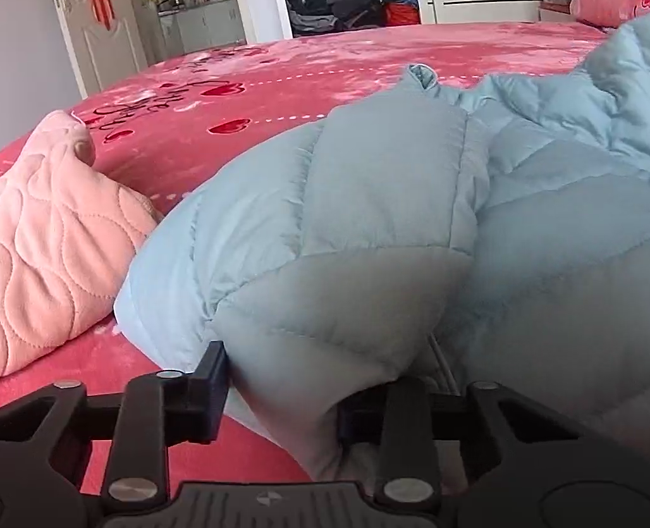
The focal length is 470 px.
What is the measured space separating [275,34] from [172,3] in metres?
2.771

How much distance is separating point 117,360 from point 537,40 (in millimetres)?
789

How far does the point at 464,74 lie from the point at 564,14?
170.6 cm

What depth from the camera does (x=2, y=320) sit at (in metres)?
0.237

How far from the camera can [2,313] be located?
0.783 feet

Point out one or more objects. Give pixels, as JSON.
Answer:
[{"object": "pink bed", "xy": [300, 79]}]

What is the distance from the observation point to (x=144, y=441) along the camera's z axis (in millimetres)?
72

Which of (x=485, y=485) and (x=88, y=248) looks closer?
(x=485, y=485)

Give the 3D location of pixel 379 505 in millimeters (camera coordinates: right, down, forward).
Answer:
(9, 35, 62)

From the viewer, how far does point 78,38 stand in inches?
78.32

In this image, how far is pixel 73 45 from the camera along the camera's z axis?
195.6 centimetres

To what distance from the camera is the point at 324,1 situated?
2.197m

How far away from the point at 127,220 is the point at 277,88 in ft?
1.071

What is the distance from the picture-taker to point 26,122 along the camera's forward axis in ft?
5.617

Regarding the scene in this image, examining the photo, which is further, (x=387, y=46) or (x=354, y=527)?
(x=387, y=46)

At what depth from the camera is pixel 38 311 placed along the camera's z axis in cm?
24.9

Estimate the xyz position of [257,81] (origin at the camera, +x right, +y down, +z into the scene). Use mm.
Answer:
(-88, -244, 595)

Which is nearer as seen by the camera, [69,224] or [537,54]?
[69,224]
